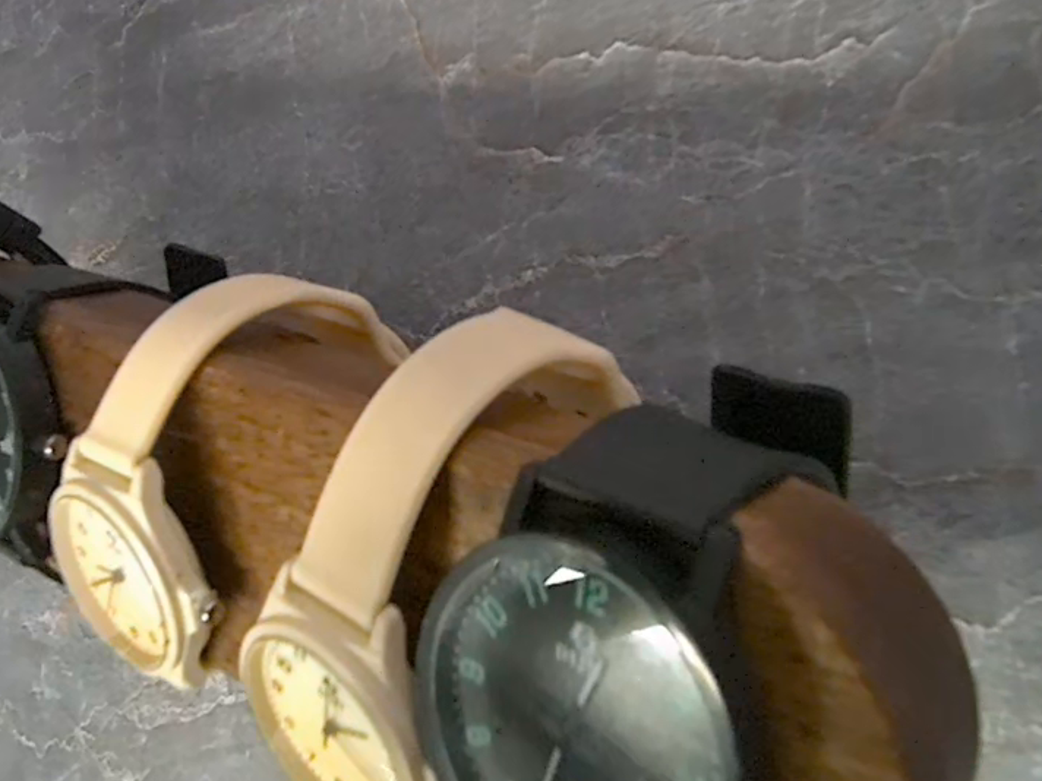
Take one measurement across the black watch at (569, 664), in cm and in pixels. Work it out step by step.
Real size ≈ 3.7 cm
Opposite edges: (420, 632), (758, 705)
Apparent size = √((758 − 420)² + (705 − 632)²) = 346 px
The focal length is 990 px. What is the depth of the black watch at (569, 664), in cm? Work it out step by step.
Depth = focal length × real size / apparent size = 990 × 3.7 / 346 = 10.6 cm
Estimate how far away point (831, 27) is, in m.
0.18
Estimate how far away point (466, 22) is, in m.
0.23
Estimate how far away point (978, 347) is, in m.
0.16
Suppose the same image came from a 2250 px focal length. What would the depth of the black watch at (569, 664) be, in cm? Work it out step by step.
Depth = focal length × real size / apparent size = 2250 × 3.7 / 346 = 24.1 cm
